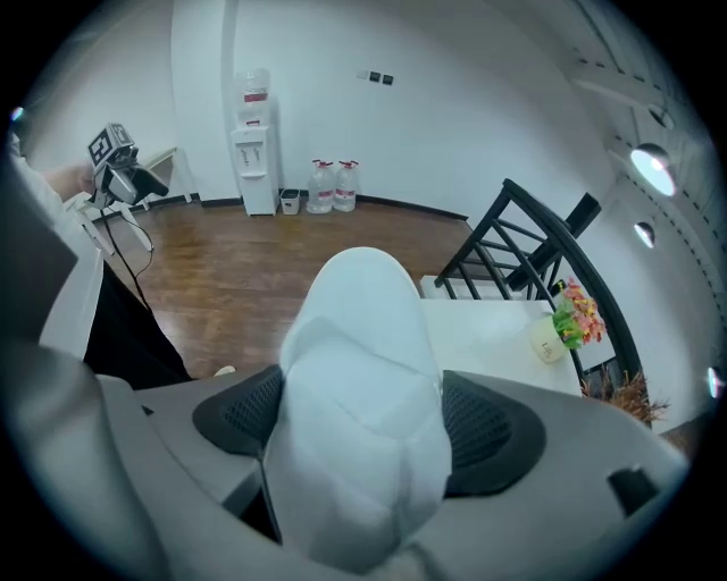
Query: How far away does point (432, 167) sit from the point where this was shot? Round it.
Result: About 180 centimeters from the camera.
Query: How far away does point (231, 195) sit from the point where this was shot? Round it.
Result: About 158 centimeters from the camera.
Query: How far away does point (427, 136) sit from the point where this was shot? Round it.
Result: About 150 centimeters from the camera.
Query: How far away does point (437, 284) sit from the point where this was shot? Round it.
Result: About 138 centimeters from the camera.
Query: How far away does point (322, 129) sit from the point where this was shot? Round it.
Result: About 139 centimeters from the camera.
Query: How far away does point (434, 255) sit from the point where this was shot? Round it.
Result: About 181 centimeters from the camera.
